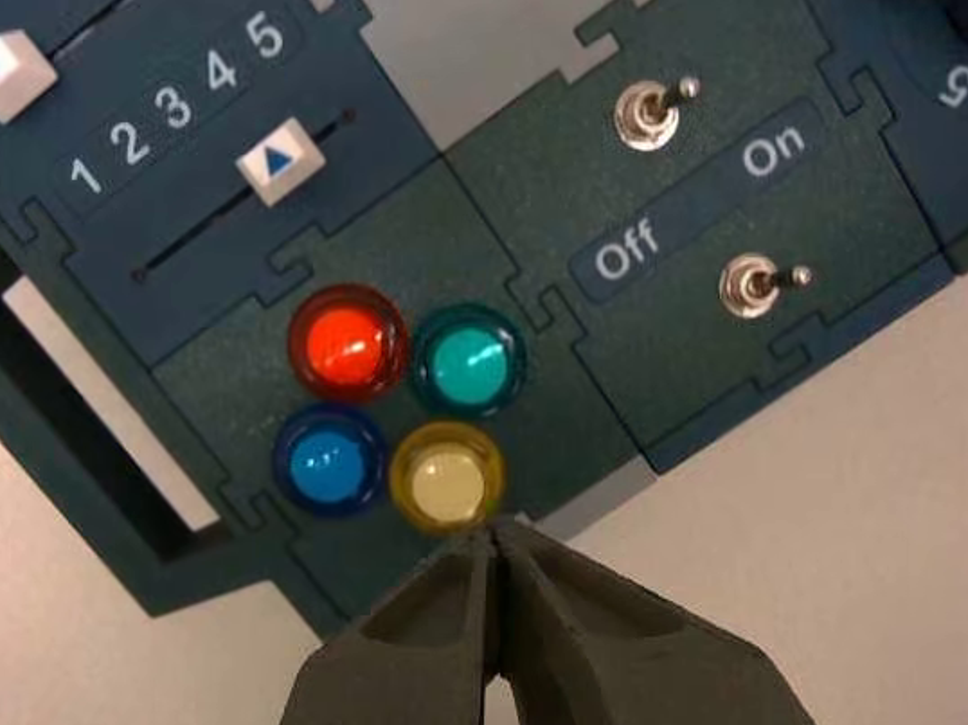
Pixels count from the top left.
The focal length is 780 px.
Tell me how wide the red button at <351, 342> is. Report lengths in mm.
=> 32mm
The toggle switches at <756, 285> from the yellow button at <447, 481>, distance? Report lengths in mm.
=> 98mm
